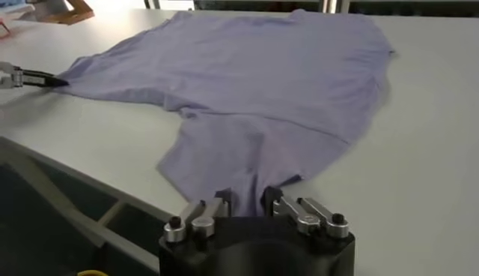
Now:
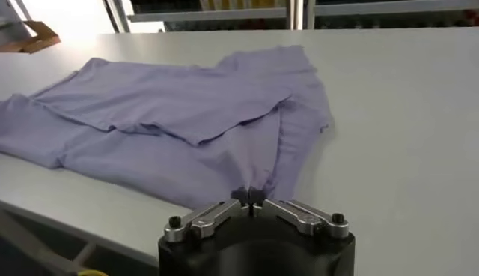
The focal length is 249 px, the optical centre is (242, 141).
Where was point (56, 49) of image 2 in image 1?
[92, 22]
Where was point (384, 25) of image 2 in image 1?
[426, 13]
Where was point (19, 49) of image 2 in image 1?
[58, 22]
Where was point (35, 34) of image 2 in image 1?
[72, 8]
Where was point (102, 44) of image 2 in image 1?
[134, 19]
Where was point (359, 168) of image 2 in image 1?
[379, 155]
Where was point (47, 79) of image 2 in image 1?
[83, 50]
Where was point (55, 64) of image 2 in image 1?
[90, 36]
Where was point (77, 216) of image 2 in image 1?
[107, 175]
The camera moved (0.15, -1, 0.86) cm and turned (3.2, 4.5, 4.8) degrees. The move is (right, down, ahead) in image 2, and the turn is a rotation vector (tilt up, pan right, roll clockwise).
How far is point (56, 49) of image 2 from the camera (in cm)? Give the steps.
Same point in image 1: (92, 22)
Lens distortion: small
With the camera's turn undone = (92, 22) rotated by (-3.2, -4.5, -4.8) degrees = (59, 47)
Shift in x = 59 - 56 = 3 px, too small to triangulate
Depth: about 76.0 cm
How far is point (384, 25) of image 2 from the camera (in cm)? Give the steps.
Same point in image 1: (426, 13)
Lens distortion: small
With the camera's turn undone = (426, 13) rotated by (-3.2, -4.5, -4.8) degrees = (383, 23)
Shift in y = 23 - 25 = -2 px, too small to triangulate
Depth: about 111.0 cm
